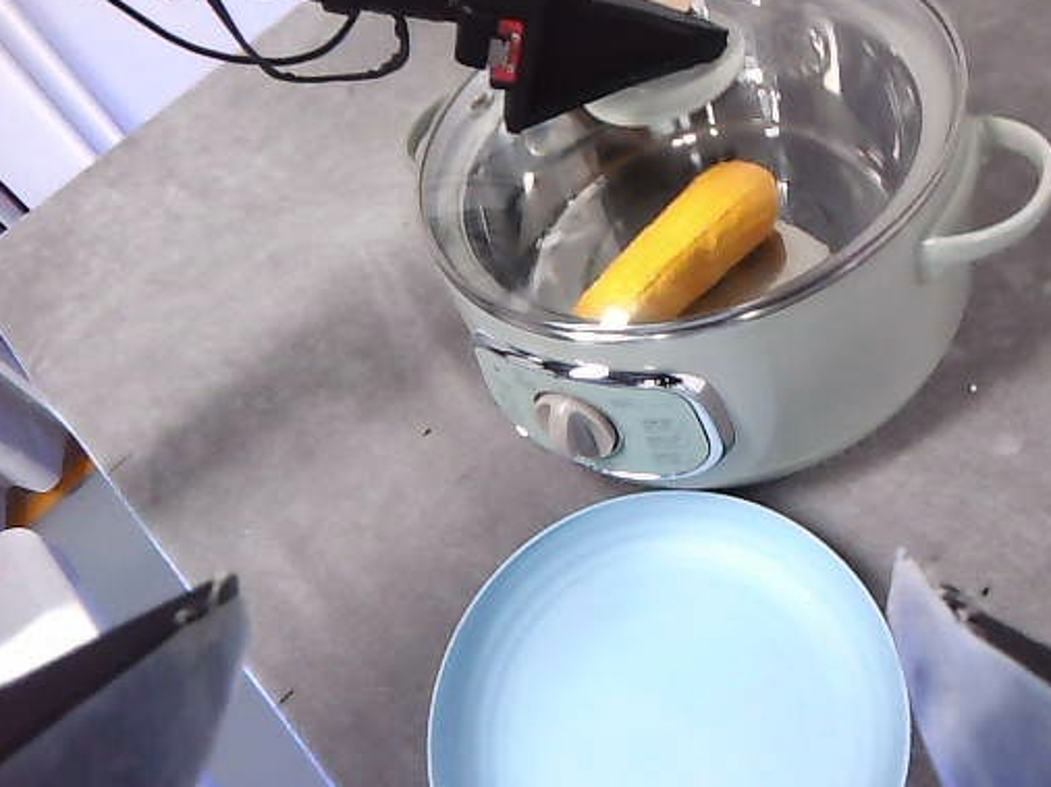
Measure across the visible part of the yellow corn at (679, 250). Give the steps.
Actual size ~ 4.3 cm
Edges: (653, 220), (712, 287)
Size in the image = sqrt((712 - 653)**2 + (287 - 220)**2) = 89 px
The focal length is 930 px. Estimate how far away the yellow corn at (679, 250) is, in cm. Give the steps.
Depth = focal length * actual size / size in the image = 930 * 4.3 / 89 = 44.9 cm
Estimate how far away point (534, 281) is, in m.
0.481
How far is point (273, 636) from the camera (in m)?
0.486
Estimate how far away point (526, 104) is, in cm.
37.0
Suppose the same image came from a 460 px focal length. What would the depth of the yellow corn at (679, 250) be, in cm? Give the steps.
Depth = focal length * actual size / size in the image = 460 * 4.3 / 89 = 22.2 cm
